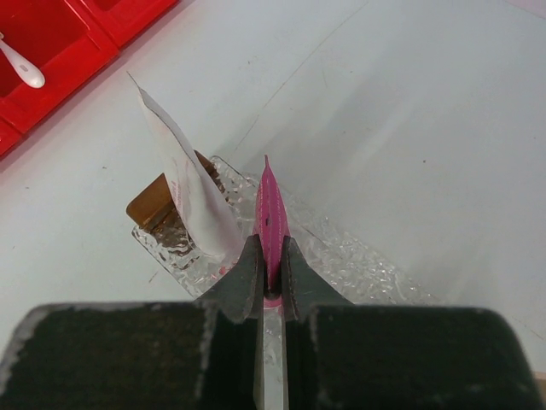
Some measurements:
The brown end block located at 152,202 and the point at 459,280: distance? About 9.2 inches.
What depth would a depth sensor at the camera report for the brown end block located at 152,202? About 8.1 inches.
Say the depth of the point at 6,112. About 11.4 inches.
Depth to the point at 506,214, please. About 11.0 inches.
